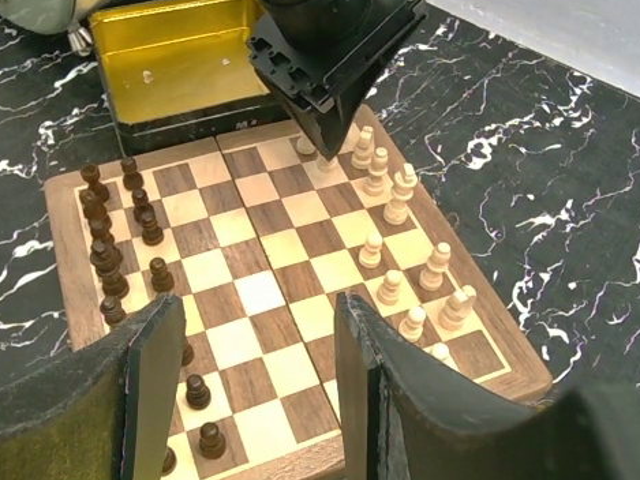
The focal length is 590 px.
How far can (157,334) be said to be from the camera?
0.389ft

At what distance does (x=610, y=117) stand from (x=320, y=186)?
12.47 inches

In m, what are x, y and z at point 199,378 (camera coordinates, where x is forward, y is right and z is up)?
(0.345, -0.071, -0.081)

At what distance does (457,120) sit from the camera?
57.4 cm

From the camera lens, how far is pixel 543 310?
45.2cm

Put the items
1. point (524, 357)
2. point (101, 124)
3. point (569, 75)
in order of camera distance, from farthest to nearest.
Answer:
point (569, 75)
point (101, 124)
point (524, 357)

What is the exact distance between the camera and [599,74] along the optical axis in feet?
2.071

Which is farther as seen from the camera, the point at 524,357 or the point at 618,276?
the point at 618,276

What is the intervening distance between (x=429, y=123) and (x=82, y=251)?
1.099 ft

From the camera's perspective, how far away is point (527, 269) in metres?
0.474

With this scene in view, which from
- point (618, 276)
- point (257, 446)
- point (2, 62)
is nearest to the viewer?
point (257, 446)

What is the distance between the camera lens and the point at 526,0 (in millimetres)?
649

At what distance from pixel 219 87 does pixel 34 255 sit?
23.8 centimetres

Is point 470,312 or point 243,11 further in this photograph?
point 243,11

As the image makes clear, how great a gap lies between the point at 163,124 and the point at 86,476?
429mm

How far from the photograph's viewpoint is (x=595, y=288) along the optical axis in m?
0.468

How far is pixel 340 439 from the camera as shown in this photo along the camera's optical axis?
0.355 meters

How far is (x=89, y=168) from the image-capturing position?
43.4cm

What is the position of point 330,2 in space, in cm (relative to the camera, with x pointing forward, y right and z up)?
(31.3, 0.5, 12.6)

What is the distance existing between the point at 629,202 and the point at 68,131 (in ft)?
1.647

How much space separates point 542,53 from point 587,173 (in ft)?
0.576

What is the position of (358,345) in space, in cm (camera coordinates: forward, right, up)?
(10.7, 0.7, -1.9)

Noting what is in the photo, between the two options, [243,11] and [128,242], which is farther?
[243,11]
